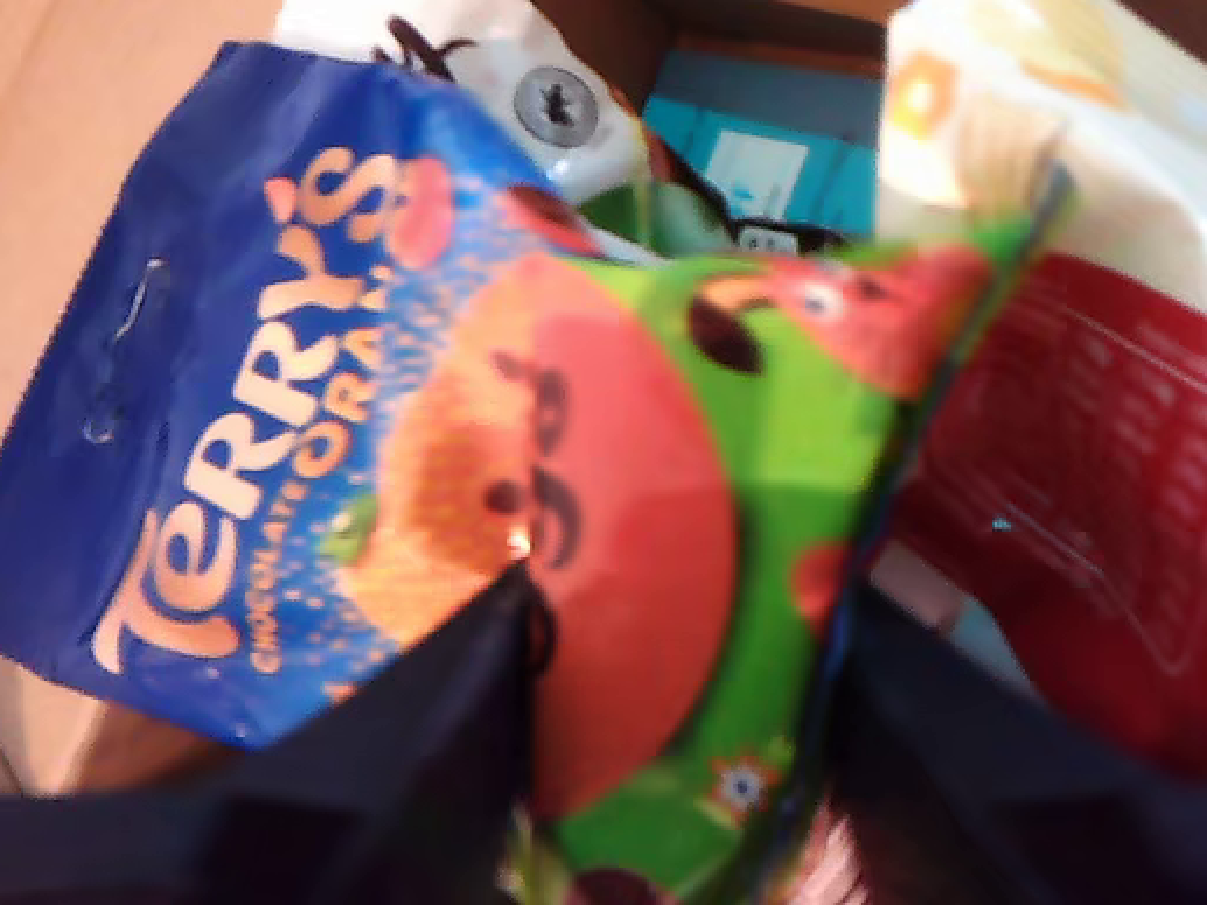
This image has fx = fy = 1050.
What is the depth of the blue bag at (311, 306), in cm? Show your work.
Actual size ~ 10.2 cm
Opposite edges: (126, 702), (420, 77)
Apparent size = sqrt((420 - 126)**2 + (702 - 77)**2) = 691 px
Distance from the camera = focal length * actual size / apparent size = 1050 * 10.2 / 691 = 15.5 cm
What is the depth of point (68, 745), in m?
0.18
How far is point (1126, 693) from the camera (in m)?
0.10
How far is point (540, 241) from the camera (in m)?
0.12
